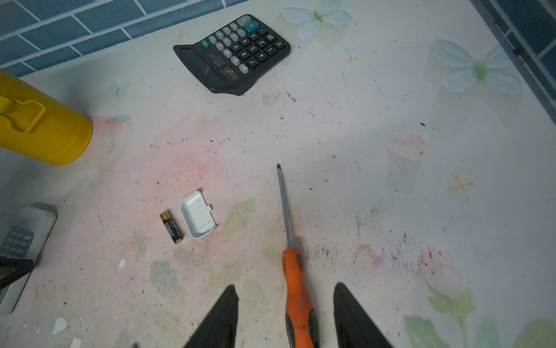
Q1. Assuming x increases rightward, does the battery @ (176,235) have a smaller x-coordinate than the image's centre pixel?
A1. yes

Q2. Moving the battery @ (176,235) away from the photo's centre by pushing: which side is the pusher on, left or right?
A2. right

